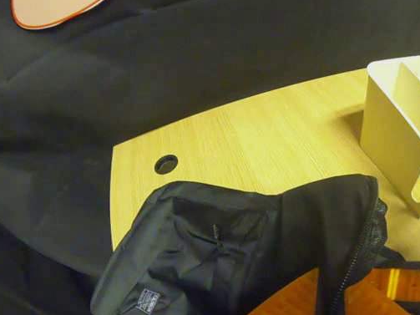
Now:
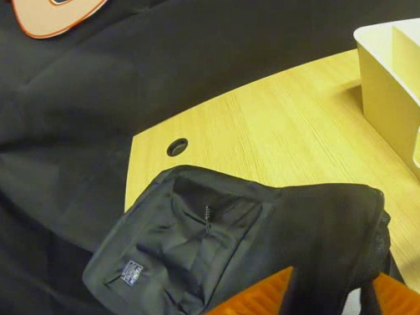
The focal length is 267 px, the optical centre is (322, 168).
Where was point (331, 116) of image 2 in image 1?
[329, 144]
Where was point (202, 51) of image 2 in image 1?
[200, 63]
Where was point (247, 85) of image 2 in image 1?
[239, 102]
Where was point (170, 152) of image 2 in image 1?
[158, 169]
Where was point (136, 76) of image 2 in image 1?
[127, 83]
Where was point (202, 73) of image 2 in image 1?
[196, 86]
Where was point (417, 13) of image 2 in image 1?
[416, 45]
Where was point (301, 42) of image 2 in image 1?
[299, 63]
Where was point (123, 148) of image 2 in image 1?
[102, 158]
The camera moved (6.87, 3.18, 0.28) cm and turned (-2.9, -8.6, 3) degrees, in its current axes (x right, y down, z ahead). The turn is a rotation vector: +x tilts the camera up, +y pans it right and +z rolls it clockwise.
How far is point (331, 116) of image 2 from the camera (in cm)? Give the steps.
Same point in image 1: (329, 144)
Lens distortion: too large to triangulate
Depth ≈ 53.0 cm
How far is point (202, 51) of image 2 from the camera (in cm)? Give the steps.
Same point in image 1: (200, 63)
Lens distortion: too large to triangulate
Depth ≈ 48.5 cm
